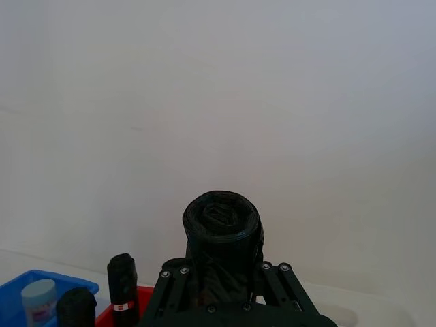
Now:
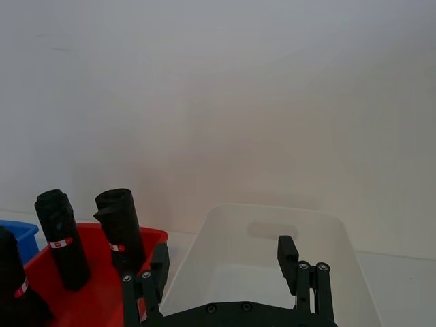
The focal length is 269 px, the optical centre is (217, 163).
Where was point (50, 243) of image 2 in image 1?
[113, 305]
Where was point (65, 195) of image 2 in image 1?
[133, 259]
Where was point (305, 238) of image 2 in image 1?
[366, 326]
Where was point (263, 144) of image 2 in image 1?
[317, 221]
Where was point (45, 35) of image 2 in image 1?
[129, 118]
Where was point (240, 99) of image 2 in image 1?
[296, 179]
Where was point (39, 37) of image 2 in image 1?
[124, 119]
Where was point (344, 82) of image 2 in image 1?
[398, 168]
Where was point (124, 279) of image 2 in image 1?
on the gripper
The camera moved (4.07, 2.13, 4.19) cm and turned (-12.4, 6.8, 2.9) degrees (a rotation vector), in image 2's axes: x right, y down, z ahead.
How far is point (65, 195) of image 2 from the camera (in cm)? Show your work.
Same point in image 1: (133, 259)
Lens distortion: small
Corrected for the turn = (133, 259) rotated by (12.4, -6.8, -2.9) degrees = (106, 205)
Shift in x = 106 - 65 = 41 px
Pixels from centre = 106 - 217 = -111 px
Depth = (focal length × move right - pixels from centre × move ahead) / shift = (269 × 4.07 - (-111) × 4.19) / 41 = (1094.83 - (-465.09)) / 41 = 1559.92 / 41 = 38.0 cm
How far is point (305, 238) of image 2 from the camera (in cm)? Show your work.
Same point in image 1: (366, 326)
Lens distortion: small
Corrected for the turn = (366, 326) rotated by (12.4, -6.8, -2.9) degrees = (321, 243)
Shift in x = 321 - 305 = 16 px
Pixels from centre = 321 - 217 = 104 px
Depth = (focal length × move right - pixels from centre × move ahead) / shift = (269 × 4.07 - 104 × 4.19) / 16 = (1094.83 - 435.76) / 16 = 659.07 / 16 = 41.2 cm
